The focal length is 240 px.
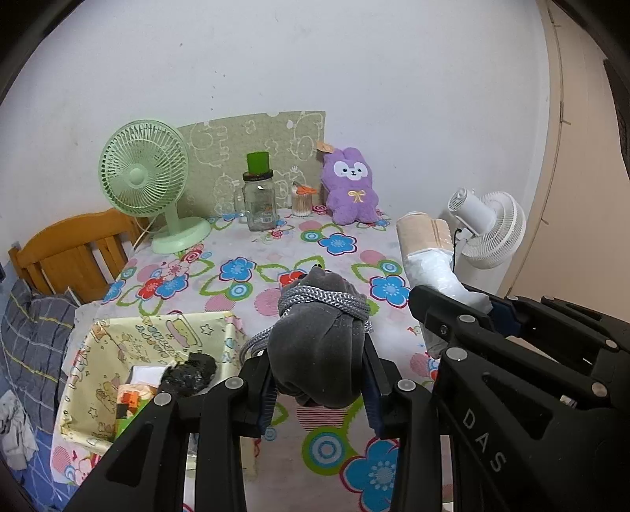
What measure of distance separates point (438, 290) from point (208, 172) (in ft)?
2.185

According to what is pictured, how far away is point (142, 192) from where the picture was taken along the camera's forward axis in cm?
36.8

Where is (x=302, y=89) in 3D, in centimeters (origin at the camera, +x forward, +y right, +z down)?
(49.8, -3.9, -48.9)

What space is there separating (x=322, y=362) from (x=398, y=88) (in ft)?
2.504

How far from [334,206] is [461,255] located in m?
0.500

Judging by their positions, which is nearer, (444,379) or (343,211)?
(444,379)

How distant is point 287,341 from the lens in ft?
0.267

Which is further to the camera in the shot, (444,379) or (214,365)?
(214,365)

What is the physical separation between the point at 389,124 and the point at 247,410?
0.755 meters

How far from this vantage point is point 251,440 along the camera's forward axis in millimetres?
189

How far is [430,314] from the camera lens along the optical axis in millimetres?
103

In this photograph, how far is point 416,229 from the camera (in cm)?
14.7

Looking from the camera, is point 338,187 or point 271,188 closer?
point 271,188

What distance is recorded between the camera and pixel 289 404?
0.811 feet

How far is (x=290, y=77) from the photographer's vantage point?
1.546 ft

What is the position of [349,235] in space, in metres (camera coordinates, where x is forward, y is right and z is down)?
(0.555, 0.075, -0.092)

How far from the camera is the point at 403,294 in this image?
0.395m

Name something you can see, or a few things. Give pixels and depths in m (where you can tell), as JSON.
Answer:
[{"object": "grey drawstring pouch", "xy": [315, 339], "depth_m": 0.082}, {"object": "purple plush bunny", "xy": [351, 185], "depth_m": 0.569}, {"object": "green desk fan", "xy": [146, 177], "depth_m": 0.354}, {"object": "wooden chair", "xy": [67, 252]}, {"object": "yellow cartoon-print box", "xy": [118, 355], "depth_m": 0.224}]
